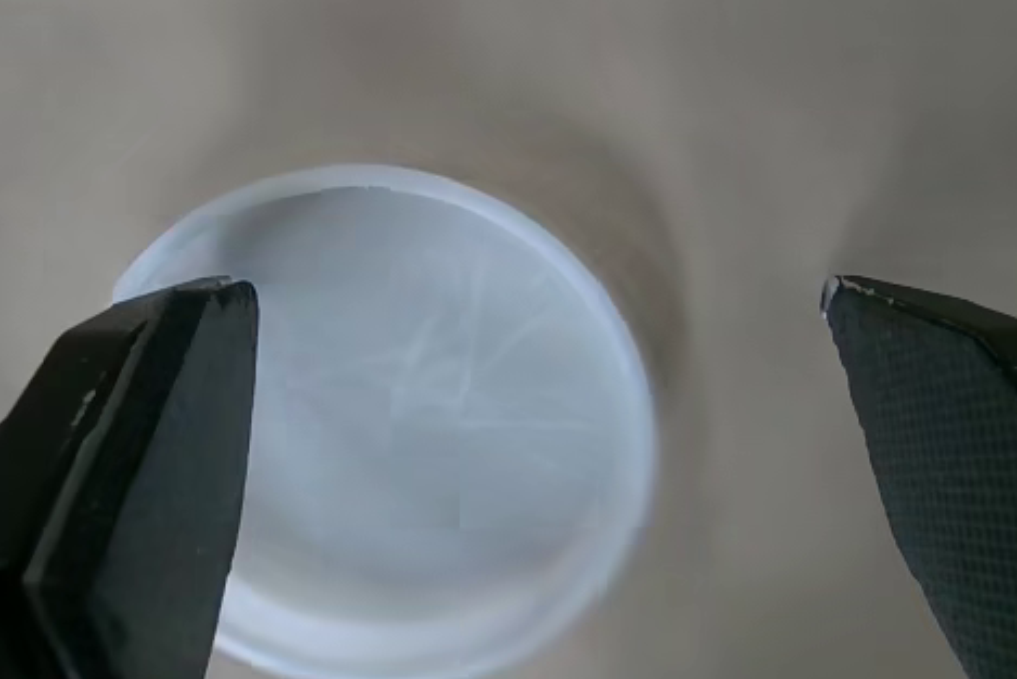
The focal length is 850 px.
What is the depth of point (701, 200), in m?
0.101
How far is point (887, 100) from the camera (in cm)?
9.7
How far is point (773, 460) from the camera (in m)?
0.107
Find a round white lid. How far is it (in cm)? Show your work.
Location: (415, 421)
Edge pixels: (330, 167), (479, 675)
Size in the image = sqrt((479 - 330)^2 + (675 - 167)^2) = 529 px
Real size ≈ 6.8 cm
Depth = focal length * real size / size in the image = 850 * 6.8 / 529 = 10.9 cm
